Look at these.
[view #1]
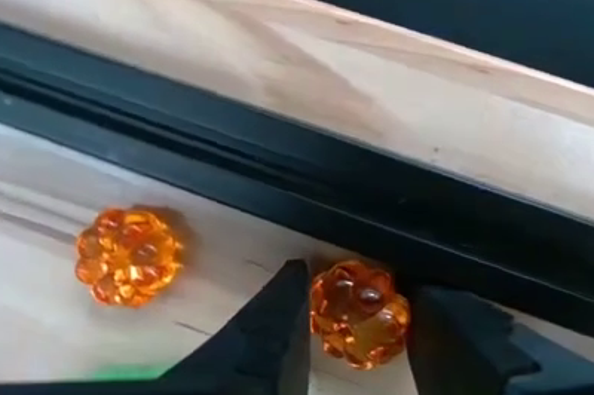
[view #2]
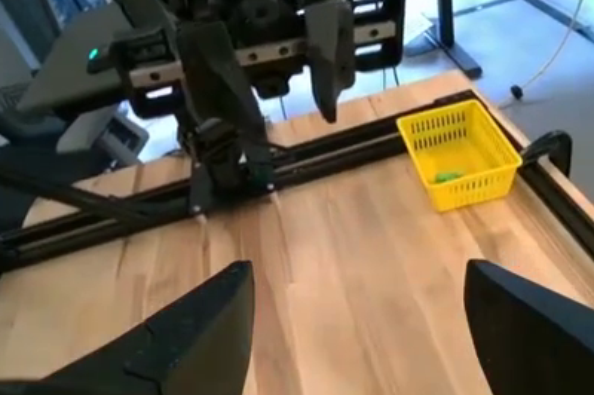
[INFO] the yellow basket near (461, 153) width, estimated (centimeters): 13.3
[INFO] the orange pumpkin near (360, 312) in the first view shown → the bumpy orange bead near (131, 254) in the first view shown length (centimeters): 5.3
